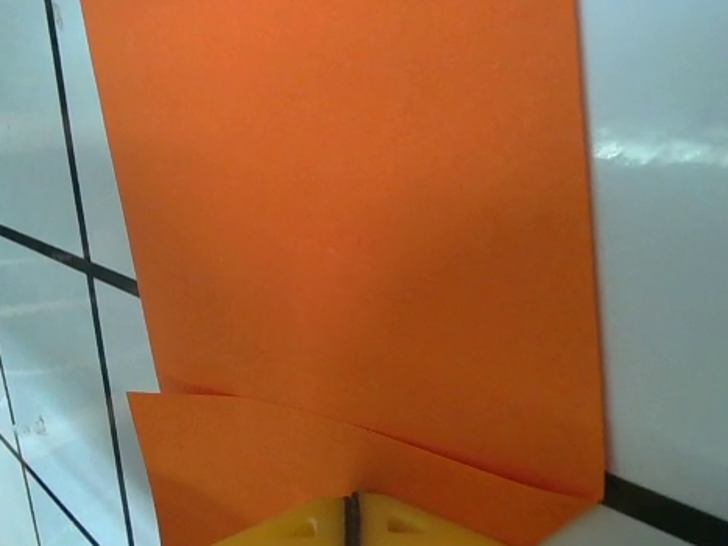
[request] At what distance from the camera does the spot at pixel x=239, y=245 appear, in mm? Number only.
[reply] 100
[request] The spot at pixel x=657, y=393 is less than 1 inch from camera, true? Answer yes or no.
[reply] no
